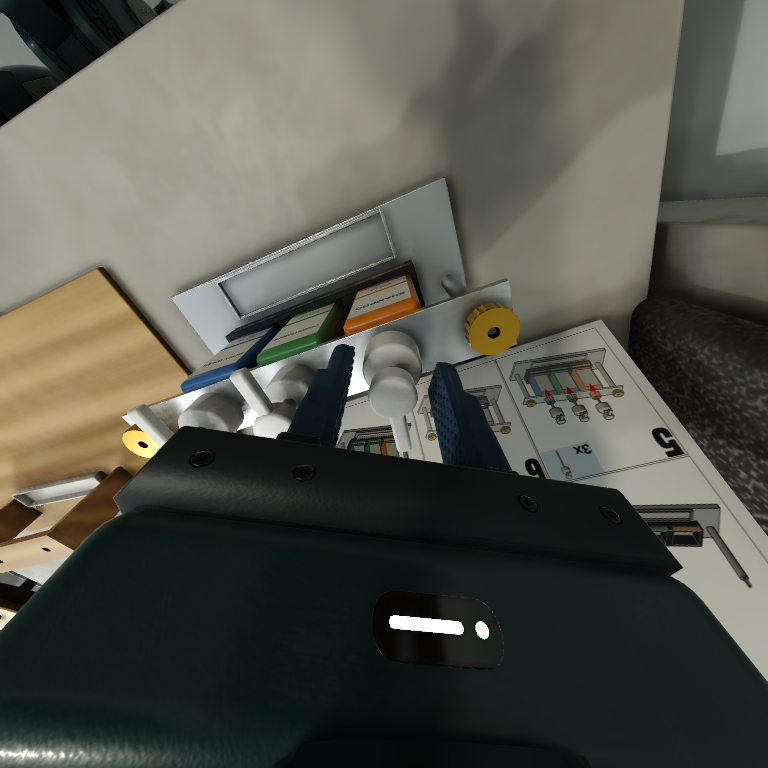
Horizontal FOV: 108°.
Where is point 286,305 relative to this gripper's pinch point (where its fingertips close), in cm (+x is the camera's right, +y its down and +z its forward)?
(-10.1, -6.9, 11.9)

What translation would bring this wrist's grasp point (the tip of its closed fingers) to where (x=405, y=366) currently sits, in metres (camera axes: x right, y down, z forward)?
(0.006, -0.001, -0.006)

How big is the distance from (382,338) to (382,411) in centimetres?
4.3

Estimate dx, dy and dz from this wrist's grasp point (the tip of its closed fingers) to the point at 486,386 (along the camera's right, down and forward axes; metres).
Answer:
(0.103, 0.011, 0.136)

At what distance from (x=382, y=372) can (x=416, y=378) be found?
0.03m

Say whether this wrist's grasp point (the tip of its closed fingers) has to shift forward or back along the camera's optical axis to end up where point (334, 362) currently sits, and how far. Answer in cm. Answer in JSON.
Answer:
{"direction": "back", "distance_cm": 2.6}

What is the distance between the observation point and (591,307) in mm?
278

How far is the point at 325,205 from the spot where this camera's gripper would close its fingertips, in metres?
0.18

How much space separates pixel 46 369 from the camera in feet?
1.04

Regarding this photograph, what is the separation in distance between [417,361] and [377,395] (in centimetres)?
3.4

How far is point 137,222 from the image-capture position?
0.803ft

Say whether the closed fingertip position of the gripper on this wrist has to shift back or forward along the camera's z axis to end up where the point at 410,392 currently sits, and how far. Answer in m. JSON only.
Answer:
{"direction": "back", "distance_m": 0.027}

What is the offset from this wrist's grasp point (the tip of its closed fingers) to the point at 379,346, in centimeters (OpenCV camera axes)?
(-0.7, -1.1, -0.9)

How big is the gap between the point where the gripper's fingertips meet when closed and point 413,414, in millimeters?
157

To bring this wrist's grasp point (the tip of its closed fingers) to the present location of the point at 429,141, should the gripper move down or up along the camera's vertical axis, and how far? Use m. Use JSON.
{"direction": "up", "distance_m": 0.180}

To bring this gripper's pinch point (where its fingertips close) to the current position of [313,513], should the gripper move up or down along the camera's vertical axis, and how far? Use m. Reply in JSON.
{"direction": "down", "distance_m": 0.032}

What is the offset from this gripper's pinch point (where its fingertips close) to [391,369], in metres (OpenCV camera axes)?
(-0.001, 0.001, -0.023)

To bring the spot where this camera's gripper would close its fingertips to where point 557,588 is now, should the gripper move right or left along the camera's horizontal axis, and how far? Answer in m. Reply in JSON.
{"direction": "right", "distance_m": 0.025}

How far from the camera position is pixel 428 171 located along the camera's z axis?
223mm

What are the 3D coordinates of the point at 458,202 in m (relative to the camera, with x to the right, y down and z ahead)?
(0.063, -0.154, 0.233)
